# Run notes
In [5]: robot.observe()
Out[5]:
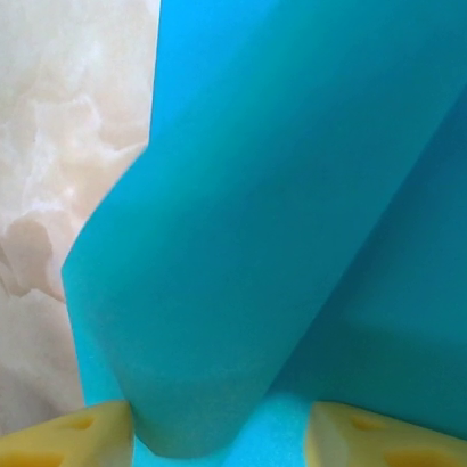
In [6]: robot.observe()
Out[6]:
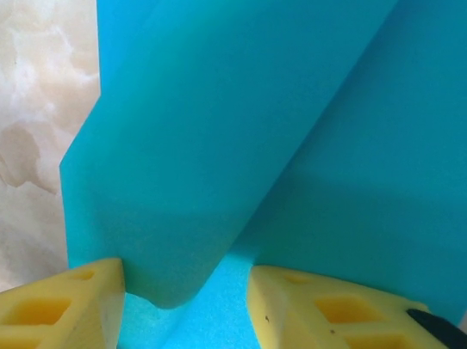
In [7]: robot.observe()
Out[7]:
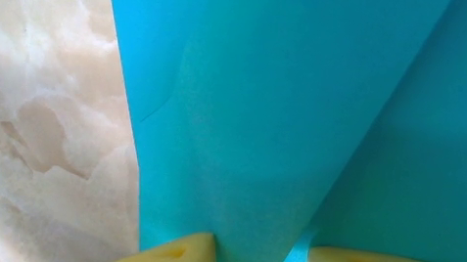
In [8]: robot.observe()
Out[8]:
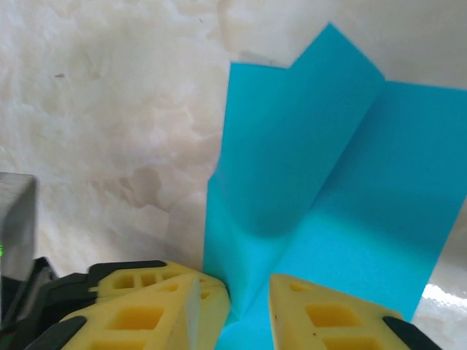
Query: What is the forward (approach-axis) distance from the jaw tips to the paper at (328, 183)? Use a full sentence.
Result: Depth-wise, along the approach, the paper at (328, 183) lies in front of the fingers by 3.0 cm.
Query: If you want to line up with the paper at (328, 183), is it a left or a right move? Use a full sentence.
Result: In the photo, the paper at (328, 183) is found to the right of the gripper.
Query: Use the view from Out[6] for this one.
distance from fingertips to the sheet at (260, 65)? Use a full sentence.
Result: The gap from the gripper tips to the sheet at (260, 65) is around 5.9 cm.
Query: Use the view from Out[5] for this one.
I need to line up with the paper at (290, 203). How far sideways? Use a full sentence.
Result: The left-right offset of the paper at (290, 203) with respect to the end effector is 1.1 cm to the right.
